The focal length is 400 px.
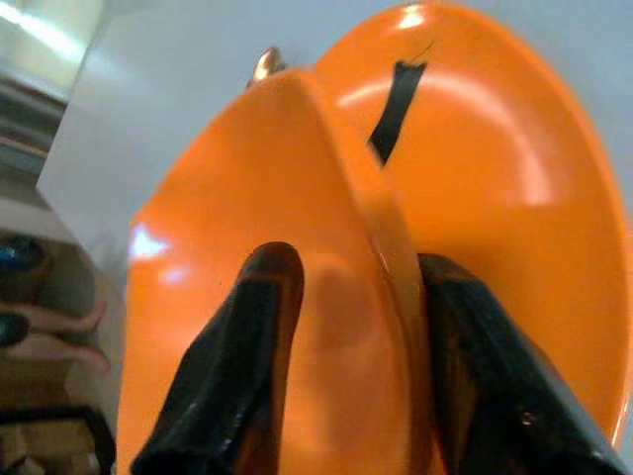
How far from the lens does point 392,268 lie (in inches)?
3.03

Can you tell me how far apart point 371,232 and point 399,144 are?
120 millimetres

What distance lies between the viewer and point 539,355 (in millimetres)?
62

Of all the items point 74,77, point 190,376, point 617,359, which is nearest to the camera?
point 190,376

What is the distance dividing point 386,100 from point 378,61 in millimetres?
21

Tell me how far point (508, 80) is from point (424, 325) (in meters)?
0.121

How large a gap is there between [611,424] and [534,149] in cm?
8.8

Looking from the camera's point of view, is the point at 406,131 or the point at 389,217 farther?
the point at 406,131

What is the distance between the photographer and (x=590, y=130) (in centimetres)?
13.2

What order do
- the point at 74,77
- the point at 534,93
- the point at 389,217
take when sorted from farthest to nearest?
the point at 74,77
the point at 534,93
the point at 389,217

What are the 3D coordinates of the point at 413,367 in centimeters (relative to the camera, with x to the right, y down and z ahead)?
(1.8, 2.4, 7.3)

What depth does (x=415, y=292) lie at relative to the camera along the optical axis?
3.05 inches

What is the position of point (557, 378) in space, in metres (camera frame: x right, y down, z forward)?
(0.037, 0.022, 0.061)

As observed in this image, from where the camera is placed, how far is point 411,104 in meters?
0.187

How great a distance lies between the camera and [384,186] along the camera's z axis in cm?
8.6

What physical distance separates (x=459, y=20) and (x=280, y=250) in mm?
146

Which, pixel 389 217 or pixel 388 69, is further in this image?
pixel 388 69

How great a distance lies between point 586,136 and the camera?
131mm

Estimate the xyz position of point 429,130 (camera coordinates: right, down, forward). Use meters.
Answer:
(0.050, -0.046, 0.177)

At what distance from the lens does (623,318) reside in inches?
4.17

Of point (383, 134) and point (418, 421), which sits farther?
point (383, 134)

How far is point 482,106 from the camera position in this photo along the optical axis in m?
0.160

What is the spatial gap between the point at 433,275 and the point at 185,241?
169 millimetres
